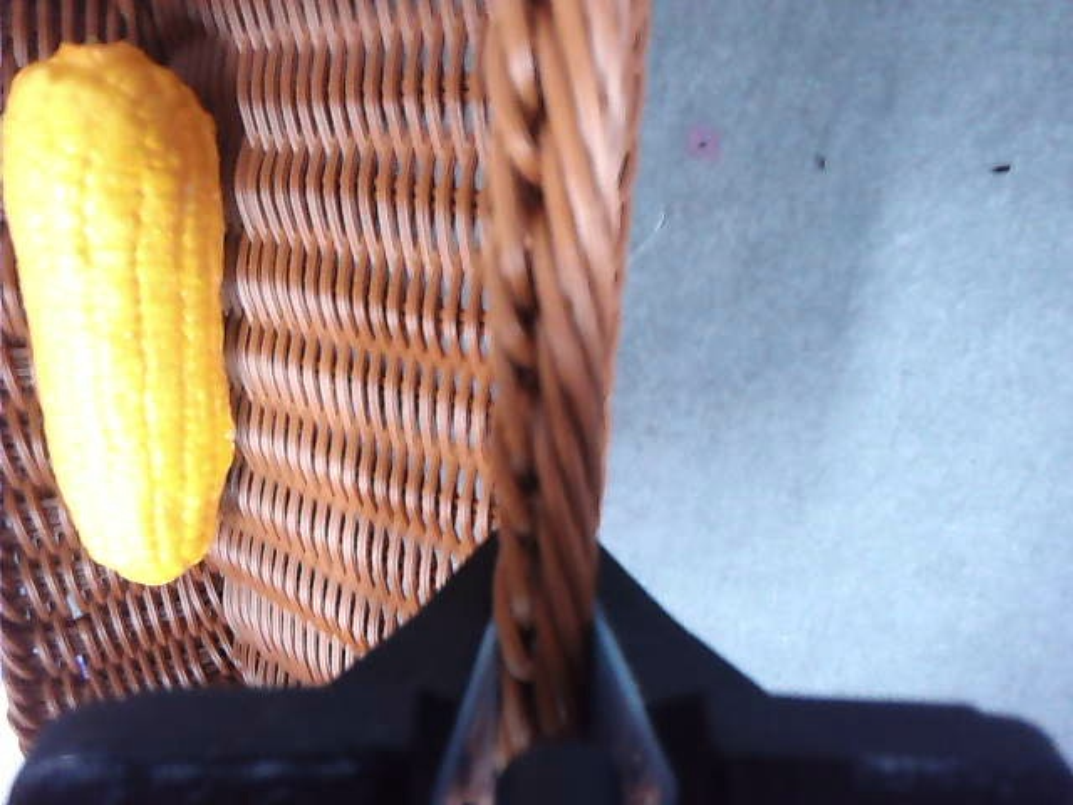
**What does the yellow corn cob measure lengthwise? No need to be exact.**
0.14 m, roughly.

